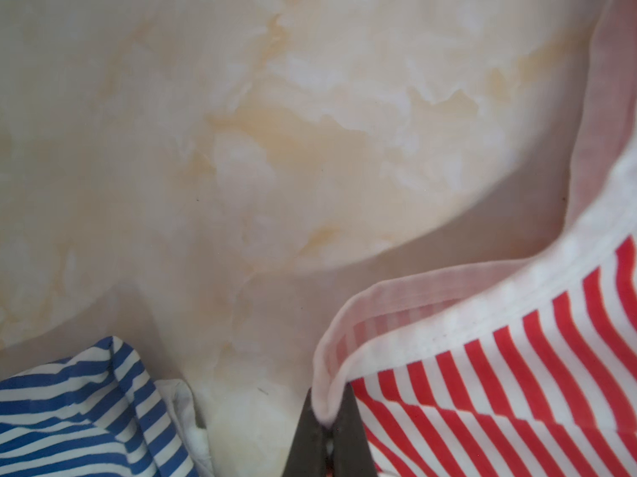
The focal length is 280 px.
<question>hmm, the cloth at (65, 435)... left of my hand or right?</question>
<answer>left</answer>
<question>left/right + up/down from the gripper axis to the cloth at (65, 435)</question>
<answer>left 11.0 centimeters, down 3.6 centimeters</answer>
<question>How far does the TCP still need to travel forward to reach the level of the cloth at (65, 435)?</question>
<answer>roughly 1.4 centimeters</answer>
